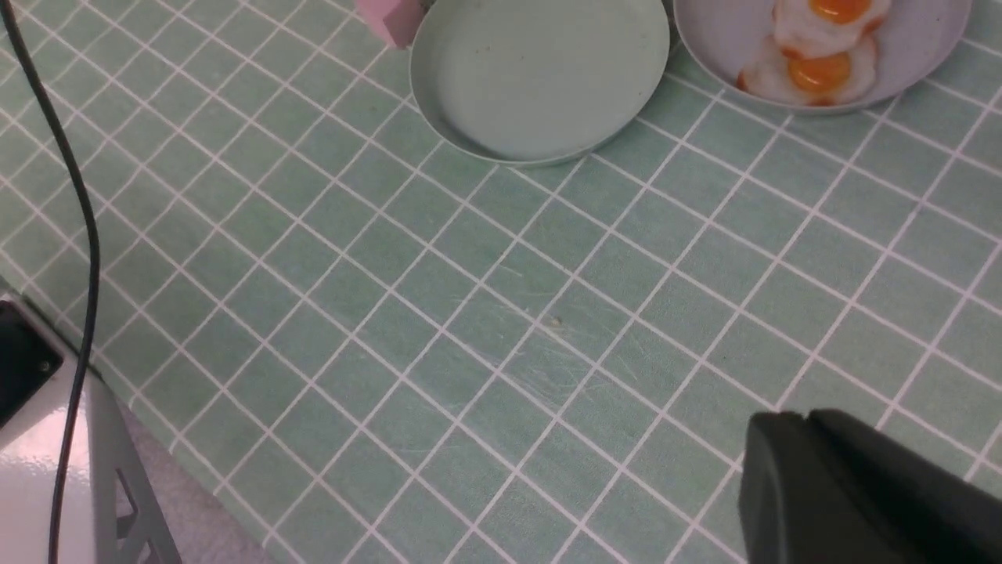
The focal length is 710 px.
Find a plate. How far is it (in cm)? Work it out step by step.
Position in the image: (537, 71)
Edges: (412, 83), (657, 83)
Apparent size = 657 − 412 = 245 px
Physical size ≈ 17.8 cm
Distance from the camera = focal length × physical size / apparent size = 710 × 17.8 / 245 = 51.6 cm
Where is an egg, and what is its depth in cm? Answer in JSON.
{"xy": [826, 81], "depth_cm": 46.6}
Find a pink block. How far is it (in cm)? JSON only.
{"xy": [398, 32], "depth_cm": 55.0}
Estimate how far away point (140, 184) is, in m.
0.563
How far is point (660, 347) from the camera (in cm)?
43.4
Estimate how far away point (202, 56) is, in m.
0.604
